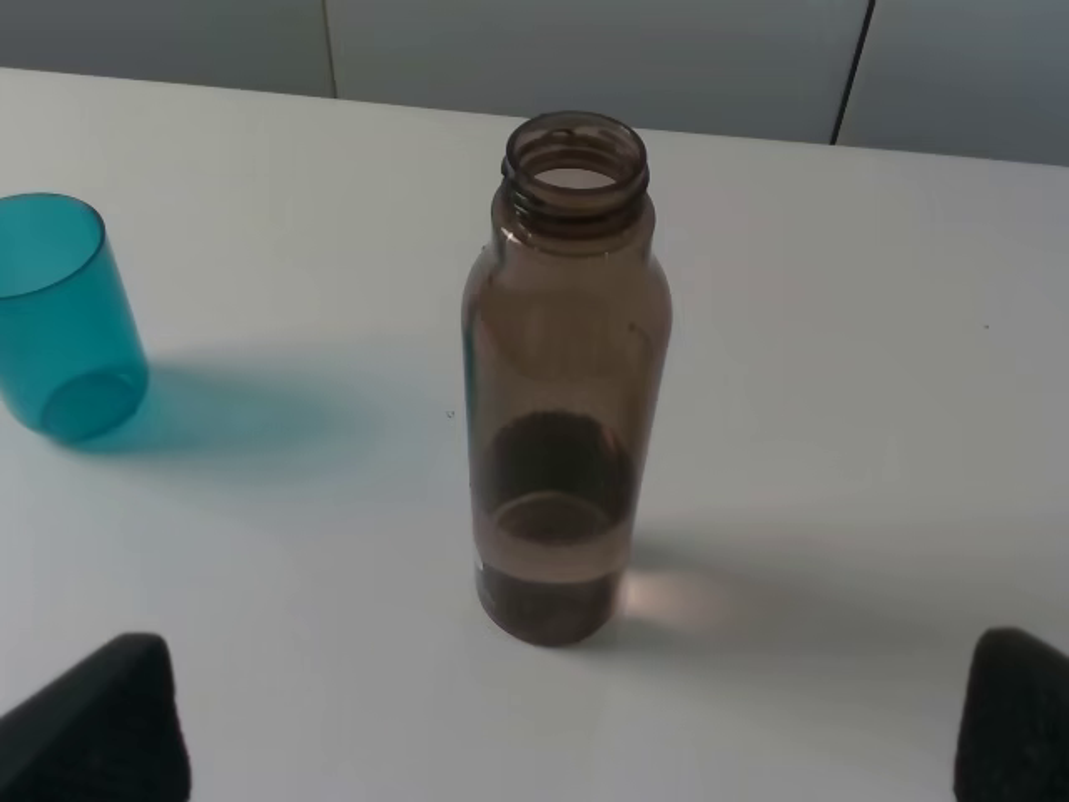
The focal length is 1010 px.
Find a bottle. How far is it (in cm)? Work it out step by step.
Position in the image: (567, 385)
Opposite edges: (465, 379), (660, 379)
Apparent size = 660 − 465 = 195 px
Actual size ≈ 6.1 cm
Distance = focal length × actual size / apparent size = 1010 × 6.1 / 195 = 31.6 cm
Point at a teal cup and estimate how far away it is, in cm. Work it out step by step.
Position in the image: (59, 319)
Opposite edges: (74, 199), (74, 443)
Apparent size = 443 − 199 = 244 px
Actual size ≈ 10.8 cm
Distance = focal length × actual size / apparent size = 1010 × 10.8 / 244 = 44.7 cm
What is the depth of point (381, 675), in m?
0.396
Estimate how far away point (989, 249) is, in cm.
58.2
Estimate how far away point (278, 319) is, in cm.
51.9
